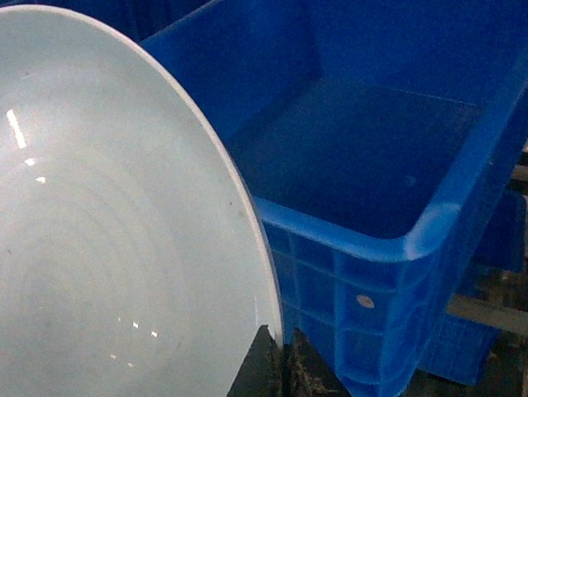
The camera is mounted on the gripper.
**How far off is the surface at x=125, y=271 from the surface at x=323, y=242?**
roughly 0.127 m

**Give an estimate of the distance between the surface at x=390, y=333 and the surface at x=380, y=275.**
roughly 0.058 m

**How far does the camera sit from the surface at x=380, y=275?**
roughly 0.241 m

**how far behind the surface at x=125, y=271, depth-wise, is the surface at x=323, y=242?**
roughly 0.106 m

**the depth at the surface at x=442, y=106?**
roughly 0.626 m

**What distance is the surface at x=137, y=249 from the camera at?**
roughly 0.131 m

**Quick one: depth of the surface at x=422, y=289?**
roughly 0.268 m

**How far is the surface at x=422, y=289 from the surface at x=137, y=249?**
roughly 0.189 m

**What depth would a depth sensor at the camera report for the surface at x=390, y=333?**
roughly 0.278 m

